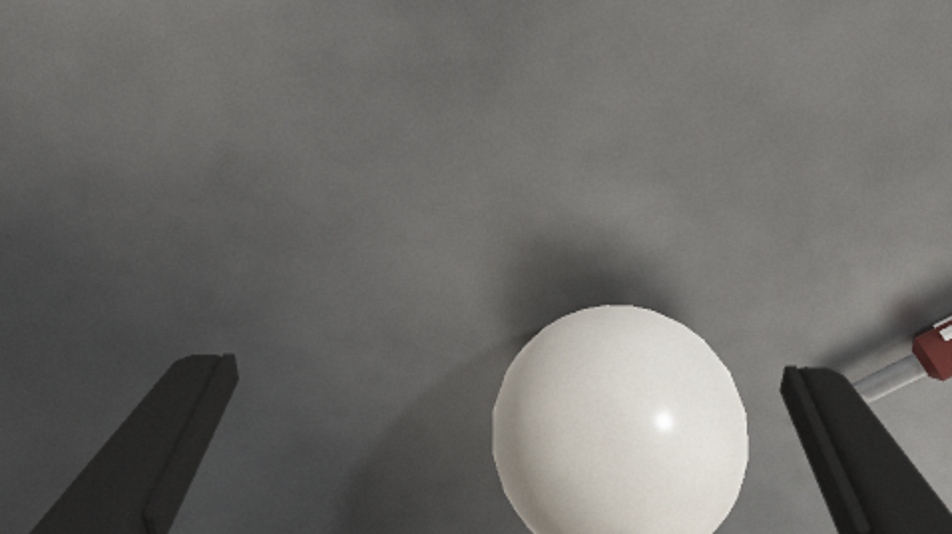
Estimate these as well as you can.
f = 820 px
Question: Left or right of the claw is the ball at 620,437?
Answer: Easy: right.

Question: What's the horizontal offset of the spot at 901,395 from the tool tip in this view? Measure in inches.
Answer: 5.3 inches to the right, more or less.

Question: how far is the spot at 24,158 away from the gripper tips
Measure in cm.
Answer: It's 19.9 centimeters.

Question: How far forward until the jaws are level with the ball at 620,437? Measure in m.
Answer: 0.077 meters along the approach axis.

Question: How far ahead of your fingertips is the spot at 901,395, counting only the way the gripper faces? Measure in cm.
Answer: About 14.4 centimeters along the axis.

